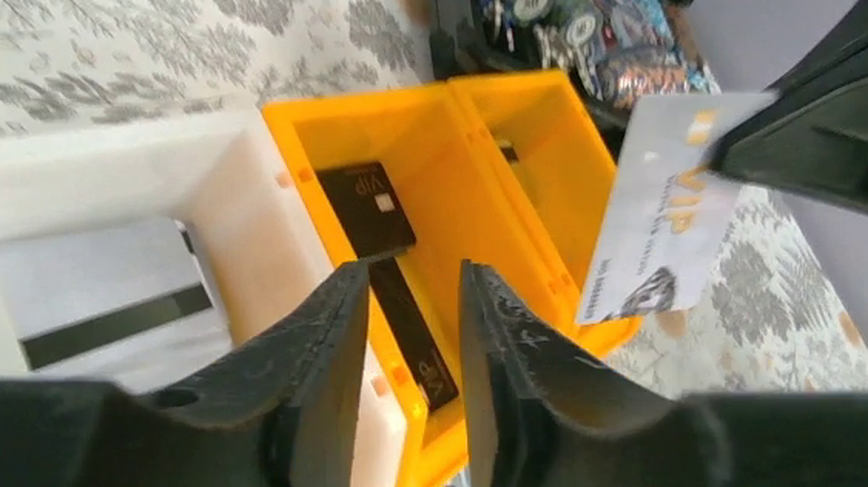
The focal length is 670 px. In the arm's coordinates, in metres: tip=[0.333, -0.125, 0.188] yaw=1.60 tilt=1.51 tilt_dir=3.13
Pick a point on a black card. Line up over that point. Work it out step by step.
Black card: pixel (356, 187)
Where the gripper would land: (165, 447)
Gap right in the picture ≈ 0.066 m
Gap up in the picture ≈ 0.145 m
Picture right, in the arm's axes = (cos(yaw), sin(yaw)) = (cos(1.60), sin(1.60)) = (-0.029, 1.000)
Picture up, in the arm's axes = (-sin(yaw), cos(yaw)) = (-1.000, -0.029)
Move = gap right × picture right + gap up × picture up = 0.066 × (-0.029, 1.000) + 0.145 × (-1.000, -0.029) = (-0.147, 0.062) m
New position = tip + move = (0.333, -0.125) + (-0.147, 0.062) = (0.186, -0.063) m
Length of the move = √((-0.147)² + 0.062²) = 0.160 m
Lined up before moving (within 0.02 m)? 0.160 ≥ 0.02, so no
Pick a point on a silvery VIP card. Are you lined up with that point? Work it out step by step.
Silvery VIP card: pixel (669, 199)
Where the gripper would land: (165, 447)
Gap right in the picture ≈ 0.090 m
Gap up in the picture ≈ 0.050 m
Picture right, in the arm's axes = (cos(yaw), sin(yaw)) = (cos(1.60), sin(1.60)) = (-0.029, 1.000)
Picture up, in the arm's axes = (-sin(yaw), cos(yaw)) = (-1.000, -0.029)
Move = gap right × picture right + gap up × picture up = 0.090 × (-0.029, 1.000) + 0.050 × (-1.000, -0.029) = (-0.053, 0.089) m
New position = tip + move = (0.333, -0.125) + (-0.053, 0.089) = (0.280, -0.036) m
Length of the move = √((-0.053)² + 0.089²) = 0.104 m
Lined up (within 0.02 m)? 0.104 ≥ 0.02, so no
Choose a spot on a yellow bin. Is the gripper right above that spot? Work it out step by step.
Yellow bin: pixel (406, 130)
Where the gripper would land: (165, 447)
Gap right in the picture ≈ 0.077 m
Gap up in the picture ≈ 0.170 m
Picture right, in the arm's axes = (cos(yaw), sin(yaw)) = (cos(1.60), sin(1.60)) = (-0.029, 1.000)
Picture up, in the arm's axes = (-sin(yaw), cos(yaw)) = (-1.000, -0.029)
Move = gap right × picture right + gap up × picture up = 0.077 × (-0.029, 1.000) + 0.170 × (-1.000, -0.029) = (-0.172, 0.072) m
New position = tip + move = (0.333, -0.125) + (-0.172, 0.072) = (0.161, -0.053) m
Length of the move = √((-0.172)² + 0.072²) = 0.186 m
Lined up (within 0.02 m)? 0.186 ≥ 0.02, so no
